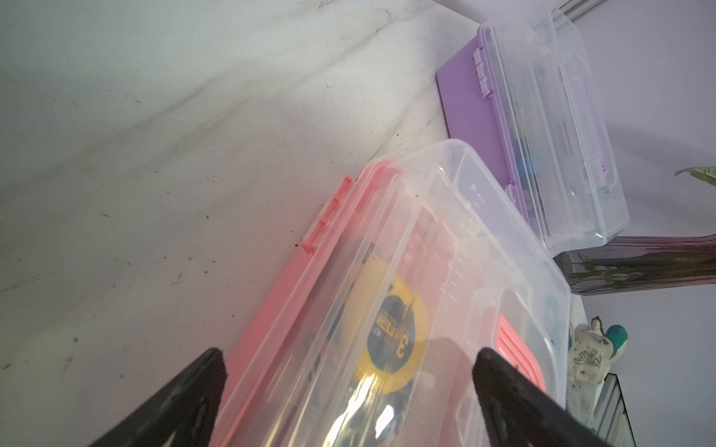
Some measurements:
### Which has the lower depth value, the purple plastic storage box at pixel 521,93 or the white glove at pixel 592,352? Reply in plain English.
Should be the purple plastic storage box.

